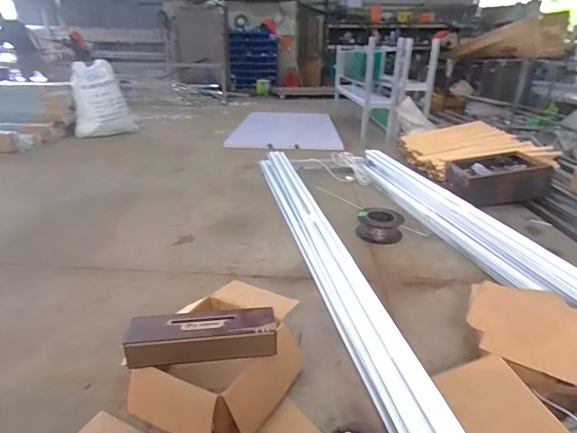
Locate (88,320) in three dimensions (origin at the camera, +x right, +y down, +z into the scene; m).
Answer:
(-0.705, 0.368, 1.324)

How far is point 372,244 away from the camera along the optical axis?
1863 mm

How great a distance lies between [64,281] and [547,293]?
1794mm

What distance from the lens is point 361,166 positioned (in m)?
2.761

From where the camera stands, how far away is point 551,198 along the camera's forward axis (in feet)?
7.676

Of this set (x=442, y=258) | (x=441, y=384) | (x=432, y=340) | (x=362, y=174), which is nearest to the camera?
(x=441, y=384)

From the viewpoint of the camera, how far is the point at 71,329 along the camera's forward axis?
1.299 meters

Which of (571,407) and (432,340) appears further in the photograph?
(432,340)

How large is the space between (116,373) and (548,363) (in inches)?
47.01

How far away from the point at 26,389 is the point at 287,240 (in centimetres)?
114.2

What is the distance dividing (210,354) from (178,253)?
0.826 m

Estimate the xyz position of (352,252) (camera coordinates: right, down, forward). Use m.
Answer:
(0.300, 0.166, 1.754)

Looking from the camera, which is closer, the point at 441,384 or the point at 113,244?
the point at 441,384

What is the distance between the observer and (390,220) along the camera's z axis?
6.190 ft

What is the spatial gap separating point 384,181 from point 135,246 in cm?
170.7

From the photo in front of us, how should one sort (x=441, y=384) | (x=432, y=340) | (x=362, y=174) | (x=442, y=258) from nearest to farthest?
(x=441, y=384) → (x=432, y=340) → (x=442, y=258) → (x=362, y=174)

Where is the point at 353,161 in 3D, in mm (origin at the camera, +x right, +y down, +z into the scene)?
(490, -415, 2821)

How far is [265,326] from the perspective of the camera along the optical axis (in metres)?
0.967

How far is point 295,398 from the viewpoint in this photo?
3.419ft

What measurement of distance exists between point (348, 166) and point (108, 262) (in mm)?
1755

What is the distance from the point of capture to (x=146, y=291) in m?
1.477

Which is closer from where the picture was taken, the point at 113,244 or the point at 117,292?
the point at 117,292

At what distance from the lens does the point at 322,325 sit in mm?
1287
